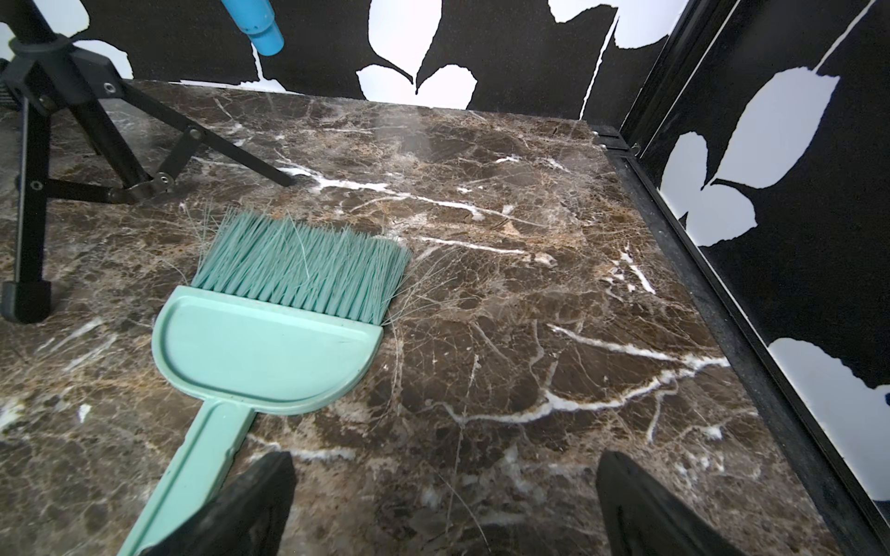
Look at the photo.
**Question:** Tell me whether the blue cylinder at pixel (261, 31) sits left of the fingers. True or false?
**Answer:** True.

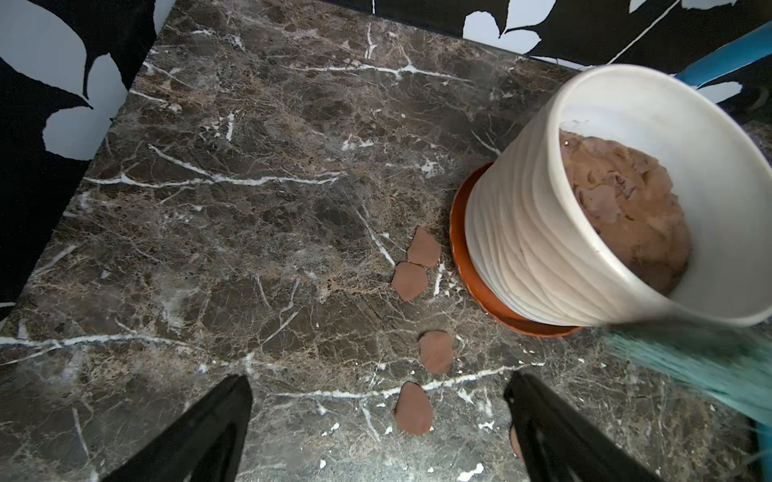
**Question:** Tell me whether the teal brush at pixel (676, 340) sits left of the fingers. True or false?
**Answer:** False.

